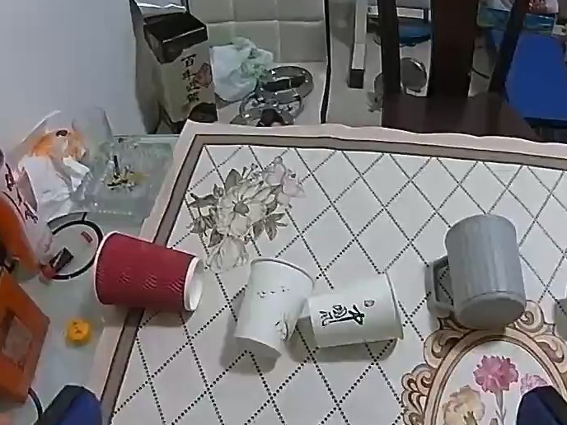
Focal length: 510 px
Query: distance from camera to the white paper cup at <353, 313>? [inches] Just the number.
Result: 19.3
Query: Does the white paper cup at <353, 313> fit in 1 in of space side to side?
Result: No.
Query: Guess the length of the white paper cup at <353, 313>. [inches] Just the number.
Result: 3.4
